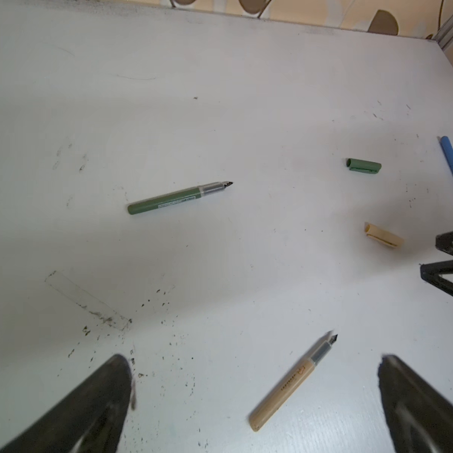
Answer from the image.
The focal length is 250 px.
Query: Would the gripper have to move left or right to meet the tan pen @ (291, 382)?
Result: Confirmed: right.
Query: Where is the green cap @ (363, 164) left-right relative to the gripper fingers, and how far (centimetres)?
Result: From here, 17 centimetres to the right.
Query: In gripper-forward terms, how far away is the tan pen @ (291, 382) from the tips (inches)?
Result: Roughly 4 inches ahead of the tips.
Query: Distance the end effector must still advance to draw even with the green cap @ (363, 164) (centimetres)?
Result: 32 centimetres in the pointing direction.
